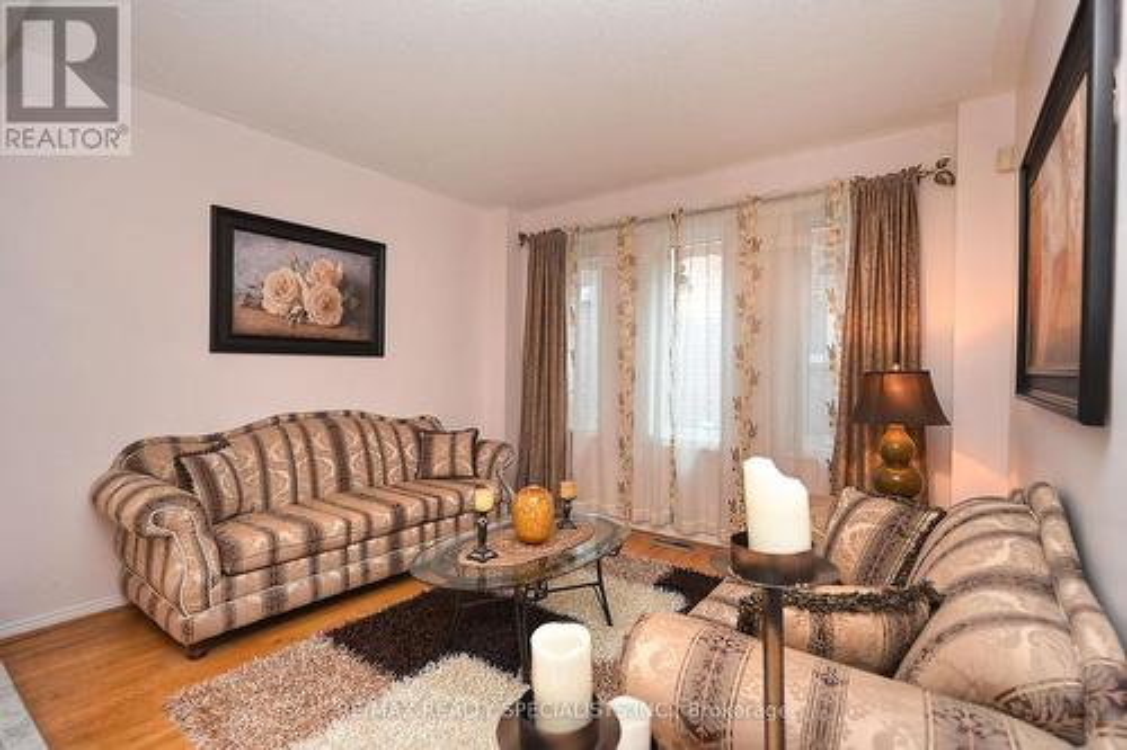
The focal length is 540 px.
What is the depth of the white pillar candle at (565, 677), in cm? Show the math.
Endpoints: (561, 622), (563, 733)
Actual size ≈ 12.1 cm
Size in the image = √((563 - 561)² + (733 - 622)²) = 111 px
Depth = focal length × actual size / size in the image = 540 × 12.1 / 111 = 58.9 cm
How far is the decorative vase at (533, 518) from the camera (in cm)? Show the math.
Endpoints: (533, 484), (533, 545)
Actual size ≈ 26.0 cm
Size in the image = 545 - 484 = 61 px
Depth = focal length × actual size / size in the image = 540 × 26.0 / 61 = 230.2 cm
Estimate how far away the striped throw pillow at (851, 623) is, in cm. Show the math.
Endpoints: (736, 611), (939, 604)
Actual size ≈ 38.7 cm
Size in the image = √((939 - 736)² + (611 - 604)²) = 203 px
Depth = focal length × actual size / size in the image = 540 × 38.7 / 203 = 102.9 cm
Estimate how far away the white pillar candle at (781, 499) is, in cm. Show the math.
Endpoints: (771, 459), (778, 555)
Actual size ≈ 11.1 cm
Size in the image = √((778 - 771)² + (555 - 459)²) = 96 px
Depth = focal length × actual size / size in the image = 540 × 11.1 / 96 = 62.4 cm
